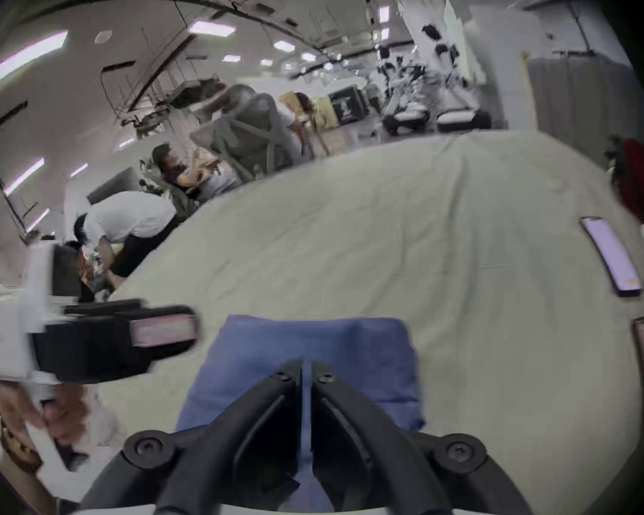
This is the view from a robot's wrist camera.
**Question:** Measure the straight-line distance from point (138, 329) to point (429, 198).
(a) 457 millimeters
(b) 1333 millimeters
(c) 781 millimeters
**Answer:** (a)

**Question:** How far is point (128, 221) from me, looking through this camera?
(a) 947 millimeters
(b) 478 millimeters
**Answer:** (a)

**Question:** Could you estimate how far point (138, 329) is from the camera?
(a) 49 millimeters
(b) 96 millimeters
**Answer:** (b)

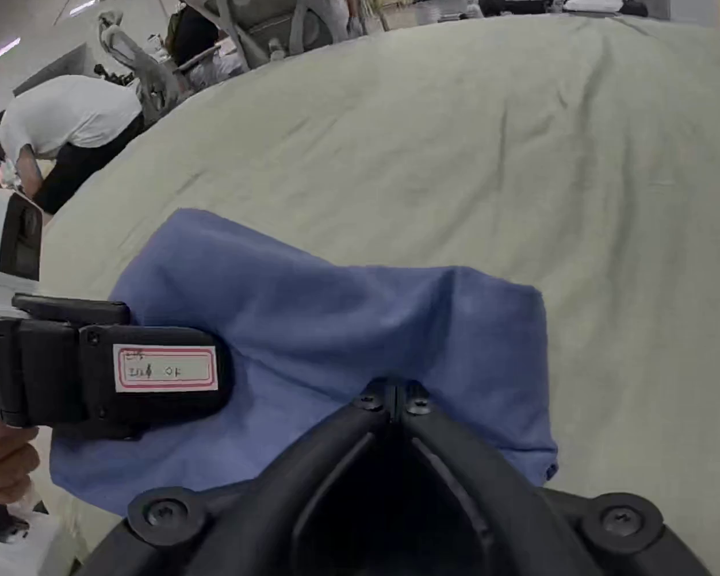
**Question:** Measure the straight-line distance from point (139, 243) to point (623, 403).
(a) 437 millimeters
(b) 761 millimeters
**Answer:** (a)

**Question:** How far is point (623, 403) from me, looking through this camera?
(a) 153 millimeters
(b) 104 millimeters
(c) 225 millimeters
**Answer:** (b)

**Question:** Could you estimate how far point (612, 318) is from the camera?
(a) 126 millimeters
(b) 231 millimeters
**Answer:** (a)

